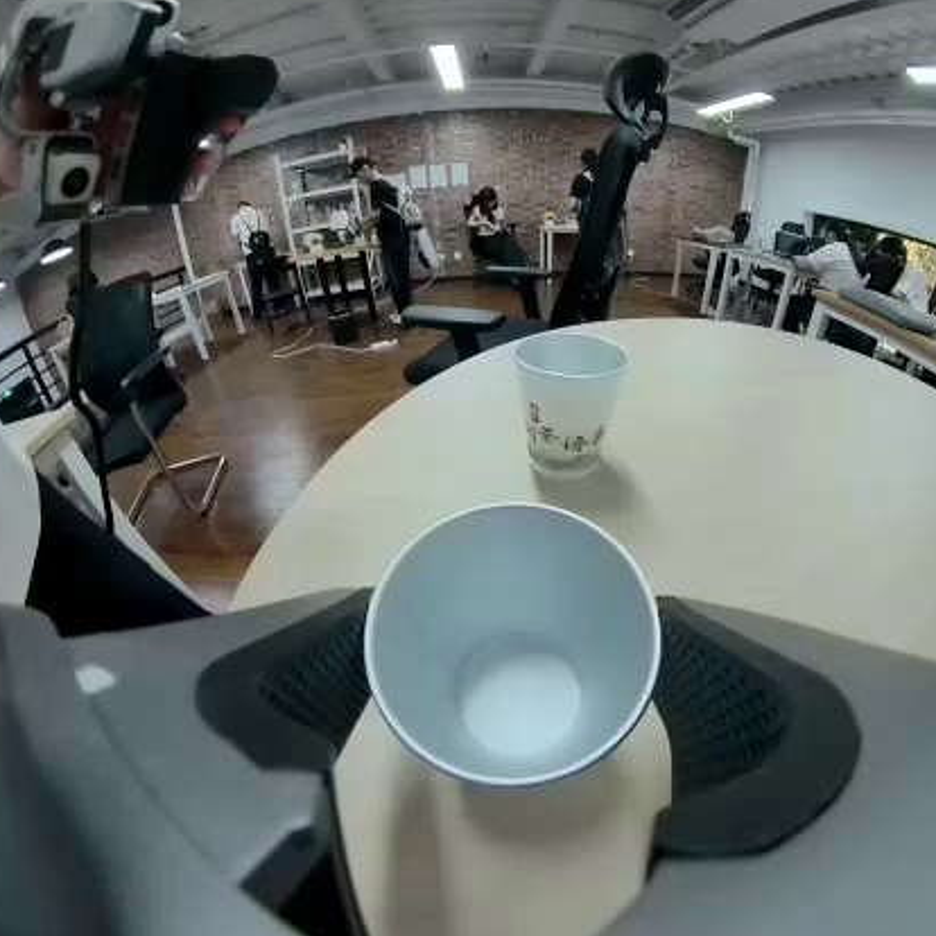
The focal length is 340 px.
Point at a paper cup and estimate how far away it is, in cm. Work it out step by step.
Pixel: (566, 358)
Opposite edges: (570, 333), (570, 475)
Apparent size = 475 - 333 = 142 px
Physical size ~ 10.2 cm
Distance = focal length * physical size / apparent size = 340 * 10.2 / 142 = 24.4 cm
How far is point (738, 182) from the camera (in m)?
3.921
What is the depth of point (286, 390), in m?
2.015
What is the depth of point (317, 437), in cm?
156.5
